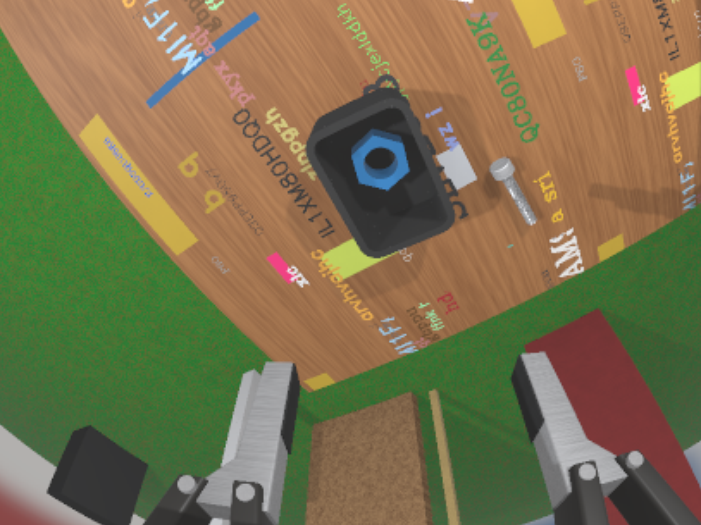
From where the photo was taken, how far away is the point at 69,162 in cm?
114.3

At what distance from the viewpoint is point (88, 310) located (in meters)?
1.549

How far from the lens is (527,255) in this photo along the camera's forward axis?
13.66 inches

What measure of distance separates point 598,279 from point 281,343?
1.486m

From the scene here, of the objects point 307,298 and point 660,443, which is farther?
point 660,443

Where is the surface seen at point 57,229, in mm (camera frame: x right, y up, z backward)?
(-1229, 126, -1303)

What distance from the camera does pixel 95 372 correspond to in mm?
1821

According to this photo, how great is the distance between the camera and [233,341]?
160.7 cm

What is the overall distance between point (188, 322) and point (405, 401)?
3.440 feet

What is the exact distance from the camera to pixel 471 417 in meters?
1.927

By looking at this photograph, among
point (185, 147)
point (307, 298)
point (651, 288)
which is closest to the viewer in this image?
point (185, 147)

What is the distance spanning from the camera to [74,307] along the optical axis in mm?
1542

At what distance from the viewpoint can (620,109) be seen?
260mm

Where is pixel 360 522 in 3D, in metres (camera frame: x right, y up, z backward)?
(0.031, -1.082, -1.366)

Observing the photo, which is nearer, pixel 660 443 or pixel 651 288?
pixel 660 443

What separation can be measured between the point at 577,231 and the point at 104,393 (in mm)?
2483

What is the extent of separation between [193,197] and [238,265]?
7.9 cm
